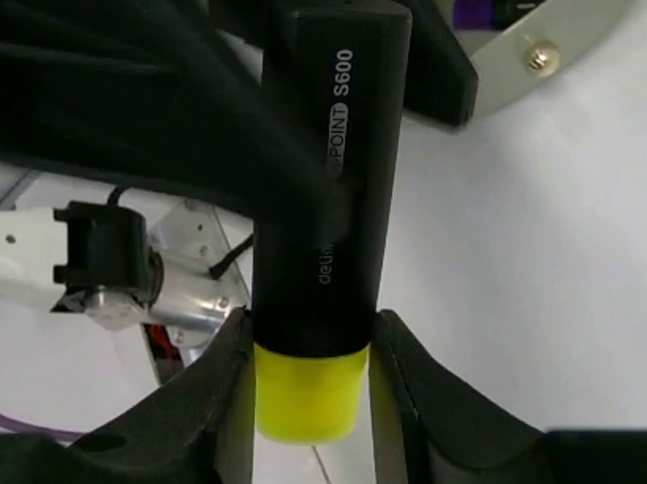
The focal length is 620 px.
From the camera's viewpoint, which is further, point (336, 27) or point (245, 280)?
point (245, 280)

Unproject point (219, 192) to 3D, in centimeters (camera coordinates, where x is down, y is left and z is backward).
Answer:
(-0.9, 1.8, -10.6)

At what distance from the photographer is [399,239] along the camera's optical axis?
493 mm

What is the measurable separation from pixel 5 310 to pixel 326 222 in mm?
774

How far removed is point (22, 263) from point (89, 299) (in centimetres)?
5.5

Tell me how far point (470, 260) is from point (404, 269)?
5.4 cm

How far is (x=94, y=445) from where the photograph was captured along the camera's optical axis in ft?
0.23

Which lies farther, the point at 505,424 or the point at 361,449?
the point at 361,449

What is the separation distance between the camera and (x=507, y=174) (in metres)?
0.46

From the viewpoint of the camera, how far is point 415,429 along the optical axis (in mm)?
79

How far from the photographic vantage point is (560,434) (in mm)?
39

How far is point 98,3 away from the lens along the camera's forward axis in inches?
3.73

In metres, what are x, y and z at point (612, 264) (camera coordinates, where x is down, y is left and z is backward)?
(0.015, -0.187, -0.400)

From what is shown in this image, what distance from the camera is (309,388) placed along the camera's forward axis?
0.449ft

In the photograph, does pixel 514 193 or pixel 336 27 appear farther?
pixel 514 193

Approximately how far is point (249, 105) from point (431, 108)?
52 millimetres

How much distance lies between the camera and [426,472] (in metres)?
0.06

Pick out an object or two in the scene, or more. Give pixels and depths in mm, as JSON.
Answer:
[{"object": "yellow cap", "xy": [309, 391], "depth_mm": 137}, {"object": "black highlighter", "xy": [366, 146], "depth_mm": 109}]
